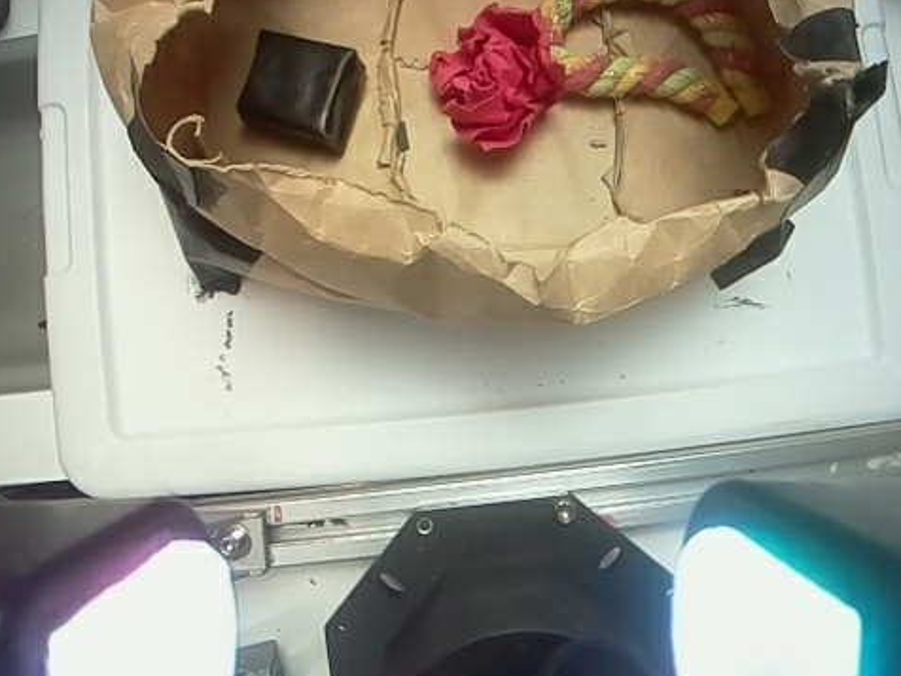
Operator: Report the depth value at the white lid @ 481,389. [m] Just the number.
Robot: 0.281
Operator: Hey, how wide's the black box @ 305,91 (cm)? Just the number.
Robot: 5.0
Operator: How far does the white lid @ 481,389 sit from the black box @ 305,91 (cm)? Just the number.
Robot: 15.1
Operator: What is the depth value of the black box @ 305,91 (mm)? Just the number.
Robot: 267
